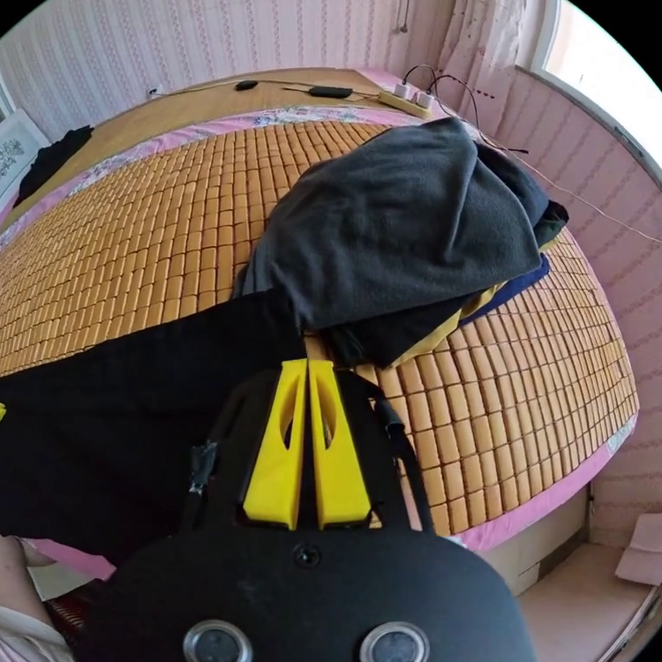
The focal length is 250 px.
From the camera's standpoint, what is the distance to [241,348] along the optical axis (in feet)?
0.80

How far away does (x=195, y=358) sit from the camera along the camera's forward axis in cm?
23.8

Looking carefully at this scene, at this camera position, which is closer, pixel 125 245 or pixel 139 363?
pixel 139 363

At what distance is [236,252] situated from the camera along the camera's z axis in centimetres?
32.3

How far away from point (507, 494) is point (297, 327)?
314 millimetres

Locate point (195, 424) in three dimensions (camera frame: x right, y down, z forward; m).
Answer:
(-0.136, 0.091, 0.213)

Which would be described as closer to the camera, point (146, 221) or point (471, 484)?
point (471, 484)

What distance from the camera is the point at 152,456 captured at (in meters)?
0.19

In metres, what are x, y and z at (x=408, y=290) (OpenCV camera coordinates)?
(0.072, -0.038, 0.225)

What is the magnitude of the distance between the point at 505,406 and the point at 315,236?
29.7cm

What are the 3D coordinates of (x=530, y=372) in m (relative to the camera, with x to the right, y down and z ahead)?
(0.275, 0.048, 0.277)

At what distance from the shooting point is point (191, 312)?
0.28 m

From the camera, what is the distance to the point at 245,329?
24.7 centimetres

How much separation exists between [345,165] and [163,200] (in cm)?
35.9

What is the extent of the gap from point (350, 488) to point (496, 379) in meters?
0.29

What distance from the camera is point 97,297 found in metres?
0.29

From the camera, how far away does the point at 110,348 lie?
0.24 meters

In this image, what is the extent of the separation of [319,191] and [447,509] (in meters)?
0.38

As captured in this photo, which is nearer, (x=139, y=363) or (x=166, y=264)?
(x=139, y=363)

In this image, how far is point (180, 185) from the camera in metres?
0.40

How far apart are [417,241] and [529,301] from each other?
0.26 m
